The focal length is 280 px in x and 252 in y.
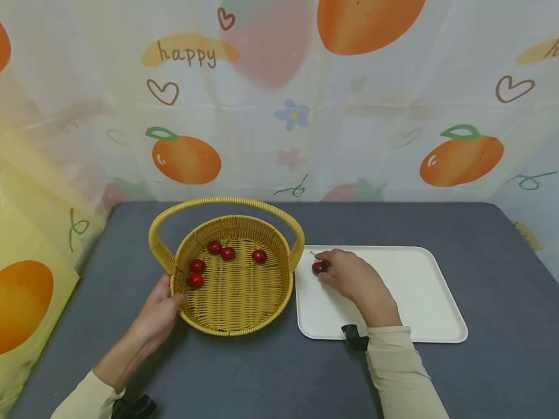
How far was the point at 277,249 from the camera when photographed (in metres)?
0.622

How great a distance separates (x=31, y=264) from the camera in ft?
1.393

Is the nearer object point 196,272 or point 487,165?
point 196,272

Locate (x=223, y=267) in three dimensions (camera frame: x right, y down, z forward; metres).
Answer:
(-0.123, 0.141, 0.608)

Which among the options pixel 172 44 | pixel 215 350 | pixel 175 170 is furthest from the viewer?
pixel 175 170

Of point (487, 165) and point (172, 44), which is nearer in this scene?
point (172, 44)

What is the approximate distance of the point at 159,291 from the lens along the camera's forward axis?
45.3 cm

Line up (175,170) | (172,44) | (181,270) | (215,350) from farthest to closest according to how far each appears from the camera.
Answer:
(175,170), (181,270), (215,350), (172,44)

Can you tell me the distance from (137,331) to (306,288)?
0.322 meters

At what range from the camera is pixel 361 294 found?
450 millimetres

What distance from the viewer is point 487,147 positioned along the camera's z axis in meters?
0.632

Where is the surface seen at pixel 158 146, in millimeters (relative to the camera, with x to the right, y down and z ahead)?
(-267, -155, 602)

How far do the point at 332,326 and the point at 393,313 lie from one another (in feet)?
0.423

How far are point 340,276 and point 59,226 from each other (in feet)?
1.910

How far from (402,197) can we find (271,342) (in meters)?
0.510

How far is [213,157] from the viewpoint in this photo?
0.635 meters

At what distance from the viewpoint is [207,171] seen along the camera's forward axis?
0.668 metres

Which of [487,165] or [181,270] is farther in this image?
[487,165]

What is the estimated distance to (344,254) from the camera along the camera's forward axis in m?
0.520

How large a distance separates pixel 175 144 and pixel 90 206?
0.898 ft

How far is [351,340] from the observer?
1.524ft

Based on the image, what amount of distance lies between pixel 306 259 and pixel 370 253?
0.138m

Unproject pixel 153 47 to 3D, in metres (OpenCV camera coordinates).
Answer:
(-0.199, -0.284, 0.429)
